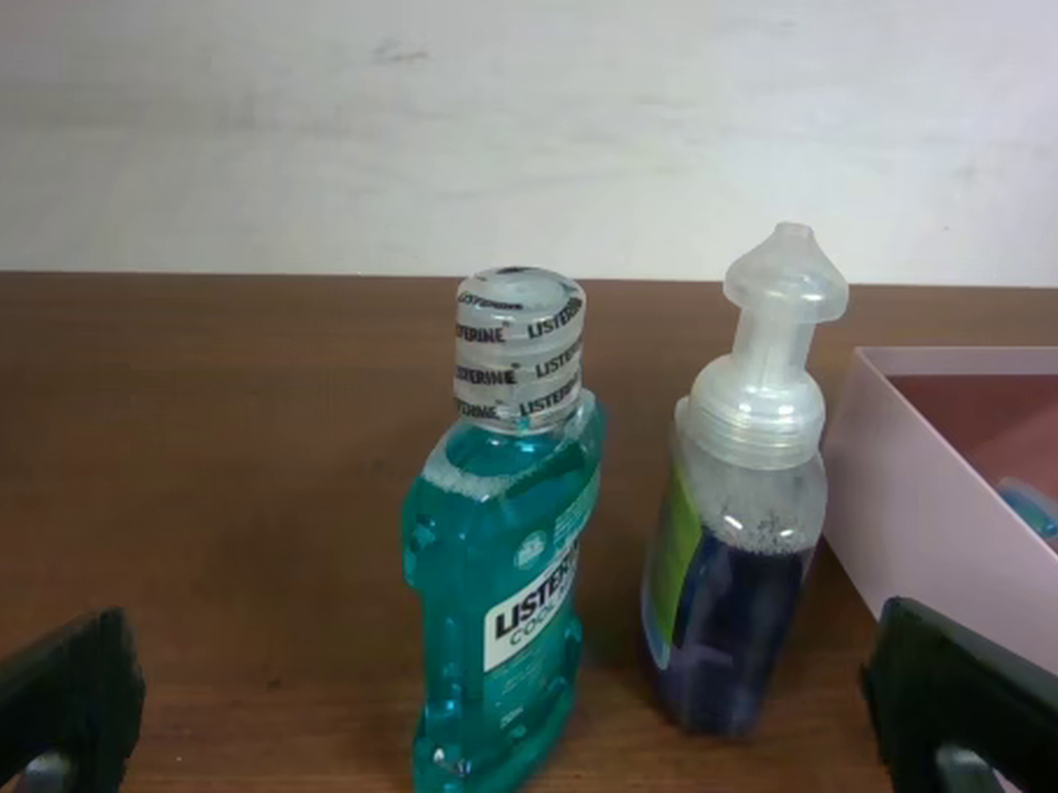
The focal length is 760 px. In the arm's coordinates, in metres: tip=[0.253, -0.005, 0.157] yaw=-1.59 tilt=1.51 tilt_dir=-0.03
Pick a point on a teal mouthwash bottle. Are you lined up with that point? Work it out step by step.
Teal mouthwash bottle: pixel (501, 498)
Spot straight below the gripper: below the picture
Error right in the picture ~ 0.001 m
Error up in the picture ~ 0.077 m
Picture right, in the arm's axes = (cos(yaw), sin(yaw)) = (cos(-1.59), sin(-1.59)) = (-0.019, -1.000)
Picture up, in the arm's axes = (-sin(yaw), cos(yaw)) = (1.000, -0.019)
Move = error right * picture right + error up * picture up = 0.001 * (-0.019, -1.000) + 0.077 * (1.000, -0.019) = (0.077, -0.002) m
New position = tip + move = (0.253, -0.005) + (0.077, -0.002) = (0.330, -0.007) m
Distance to move = sqrt(0.077**2 + (-0.002)**2) = 0.077 m
Lined up (within 0.02 m)? 0.077 >= 0.02, so no
